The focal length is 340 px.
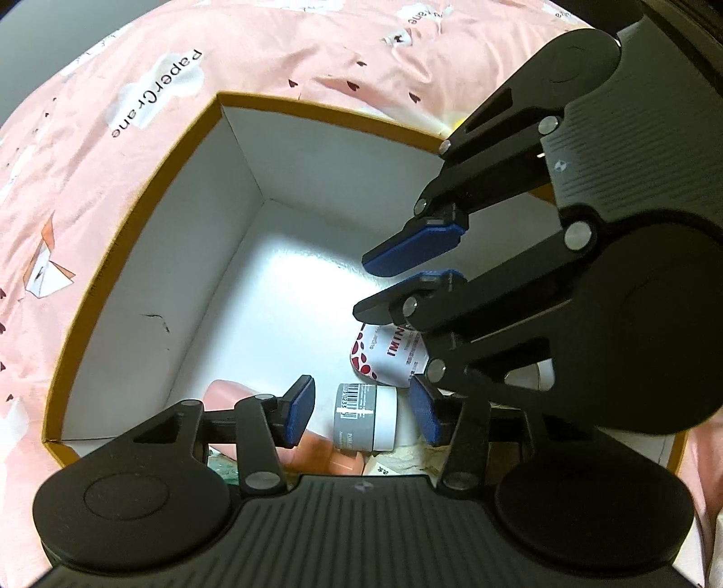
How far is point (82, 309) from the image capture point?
111mm

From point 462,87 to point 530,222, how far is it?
23.9 cm

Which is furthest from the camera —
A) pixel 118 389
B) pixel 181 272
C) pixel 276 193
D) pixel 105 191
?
pixel 105 191

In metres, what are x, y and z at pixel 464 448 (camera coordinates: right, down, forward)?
(0.024, 0.035, 0.072)

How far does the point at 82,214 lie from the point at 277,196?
0.748 ft

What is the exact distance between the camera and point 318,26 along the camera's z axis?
0.380 metres

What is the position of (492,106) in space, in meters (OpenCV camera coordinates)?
(0.048, -0.072, 0.103)

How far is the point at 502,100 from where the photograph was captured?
3.89 inches

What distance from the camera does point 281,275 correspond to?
0.742 feet

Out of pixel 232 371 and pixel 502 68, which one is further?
pixel 502 68

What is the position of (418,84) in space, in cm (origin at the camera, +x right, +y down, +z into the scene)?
(5.9, -22.8, 29.6)

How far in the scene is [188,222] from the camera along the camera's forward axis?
0.546ft

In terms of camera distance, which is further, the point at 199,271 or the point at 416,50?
the point at 416,50

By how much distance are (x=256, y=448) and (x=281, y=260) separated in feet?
0.568

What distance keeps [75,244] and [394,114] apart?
345 millimetres

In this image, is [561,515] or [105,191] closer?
[561,515]

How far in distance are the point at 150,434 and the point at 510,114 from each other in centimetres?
14.5

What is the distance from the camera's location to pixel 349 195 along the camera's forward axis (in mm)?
201

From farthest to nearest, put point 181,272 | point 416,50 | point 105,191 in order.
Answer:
point 416,50
point 105,191
point 181,272

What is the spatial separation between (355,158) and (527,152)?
100mm

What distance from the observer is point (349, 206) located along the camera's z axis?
0.213 metres

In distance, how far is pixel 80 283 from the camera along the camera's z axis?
0.214 m

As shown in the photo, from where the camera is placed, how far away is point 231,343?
20.9 centimetres
